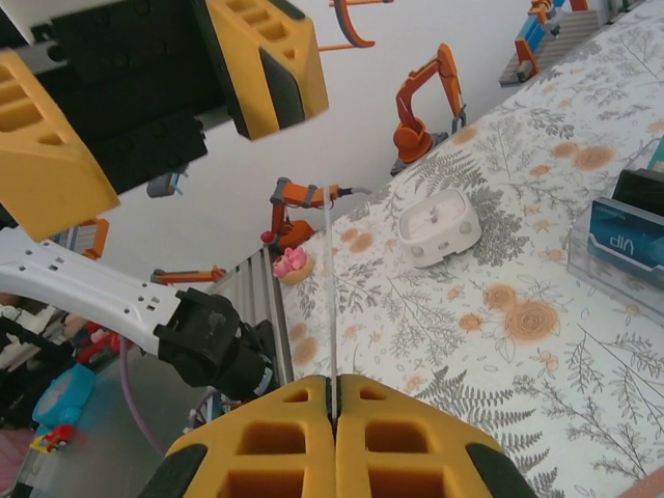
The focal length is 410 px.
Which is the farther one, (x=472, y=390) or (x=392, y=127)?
(x=392, y=127)

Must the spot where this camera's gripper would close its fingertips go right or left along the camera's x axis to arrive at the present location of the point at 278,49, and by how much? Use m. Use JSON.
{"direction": "left", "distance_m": 0.019}

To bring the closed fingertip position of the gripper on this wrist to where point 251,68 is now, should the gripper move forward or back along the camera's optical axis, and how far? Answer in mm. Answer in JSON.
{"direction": "forward", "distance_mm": 57}

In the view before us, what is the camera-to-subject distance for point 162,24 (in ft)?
0.531

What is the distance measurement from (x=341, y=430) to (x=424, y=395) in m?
0.340

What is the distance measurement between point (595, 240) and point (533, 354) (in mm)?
111

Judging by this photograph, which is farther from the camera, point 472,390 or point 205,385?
point 205,385

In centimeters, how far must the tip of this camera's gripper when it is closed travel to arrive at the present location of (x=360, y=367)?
36.7

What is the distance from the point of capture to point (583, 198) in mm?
427

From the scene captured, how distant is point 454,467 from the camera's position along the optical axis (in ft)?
0.187

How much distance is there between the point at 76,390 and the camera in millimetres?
757

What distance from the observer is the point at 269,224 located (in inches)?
30.09

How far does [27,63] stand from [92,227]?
0.570 m

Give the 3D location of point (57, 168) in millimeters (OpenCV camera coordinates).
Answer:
(-71, -21, 105)

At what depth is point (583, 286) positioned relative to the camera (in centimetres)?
36.2

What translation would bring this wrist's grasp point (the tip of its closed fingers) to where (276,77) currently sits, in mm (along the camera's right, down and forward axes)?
(-20, -92, 45)

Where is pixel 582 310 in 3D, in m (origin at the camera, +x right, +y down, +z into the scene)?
(0.214, 0.054, 0.348)

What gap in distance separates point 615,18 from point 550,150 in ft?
1.217

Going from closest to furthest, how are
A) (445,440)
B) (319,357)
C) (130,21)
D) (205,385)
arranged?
(445,440) < (130,21) < (205,385) < (319,357)

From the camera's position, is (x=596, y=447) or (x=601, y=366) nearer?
(x=596, y=447)

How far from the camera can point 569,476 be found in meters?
0.275

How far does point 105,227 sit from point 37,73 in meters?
0.600

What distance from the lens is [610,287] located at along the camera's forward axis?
1.126 feet

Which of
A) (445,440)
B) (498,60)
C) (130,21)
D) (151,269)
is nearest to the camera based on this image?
(445,440)

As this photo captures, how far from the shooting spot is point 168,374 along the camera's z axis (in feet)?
2.178

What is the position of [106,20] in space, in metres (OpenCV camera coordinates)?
(-0.085, -0.085, 0.151)

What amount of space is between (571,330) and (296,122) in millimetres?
313
